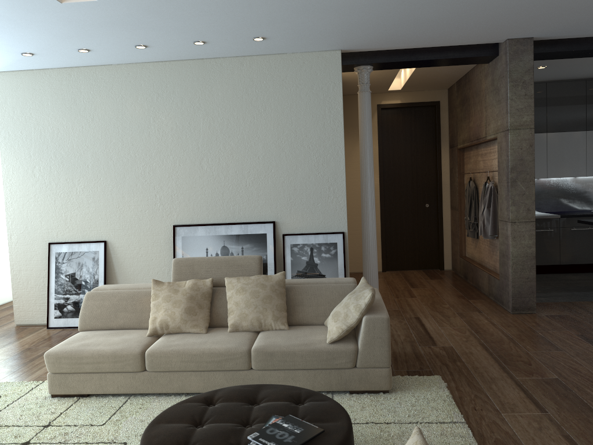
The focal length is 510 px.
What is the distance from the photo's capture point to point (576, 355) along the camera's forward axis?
14.2ft

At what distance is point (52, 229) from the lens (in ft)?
19.8

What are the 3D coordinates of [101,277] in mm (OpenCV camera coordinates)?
(-2267, 642, 5957)

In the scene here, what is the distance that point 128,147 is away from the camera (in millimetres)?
5907

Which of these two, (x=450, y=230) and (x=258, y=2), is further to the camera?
(x=450, y=230)

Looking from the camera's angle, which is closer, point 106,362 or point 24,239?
point 106,362

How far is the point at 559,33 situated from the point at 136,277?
17.6 ft

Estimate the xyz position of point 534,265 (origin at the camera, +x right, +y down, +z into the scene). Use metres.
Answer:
(2.62, 0.47, 5.66)

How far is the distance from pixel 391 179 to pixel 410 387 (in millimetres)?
5354

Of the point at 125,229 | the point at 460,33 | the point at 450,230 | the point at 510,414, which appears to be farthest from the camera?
the point at 450,230

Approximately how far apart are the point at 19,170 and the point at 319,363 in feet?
14.6

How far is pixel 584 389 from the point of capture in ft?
12.0

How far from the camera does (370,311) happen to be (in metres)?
3.76

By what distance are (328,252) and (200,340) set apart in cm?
224

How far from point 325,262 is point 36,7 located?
143 inches

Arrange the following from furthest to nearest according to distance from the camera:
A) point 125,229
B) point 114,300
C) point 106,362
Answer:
1. point 125,229
2. point 114,300
3. point 106,362

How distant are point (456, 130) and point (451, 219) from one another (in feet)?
4.84

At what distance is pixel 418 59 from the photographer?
5.87 m

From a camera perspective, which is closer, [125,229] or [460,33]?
[460,33]

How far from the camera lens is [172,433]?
2.48m

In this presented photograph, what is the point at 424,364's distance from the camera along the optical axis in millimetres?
4265

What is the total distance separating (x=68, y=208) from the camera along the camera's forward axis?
6016mm

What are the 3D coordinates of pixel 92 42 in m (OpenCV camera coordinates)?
(-1.97, -1.74, 4.96)
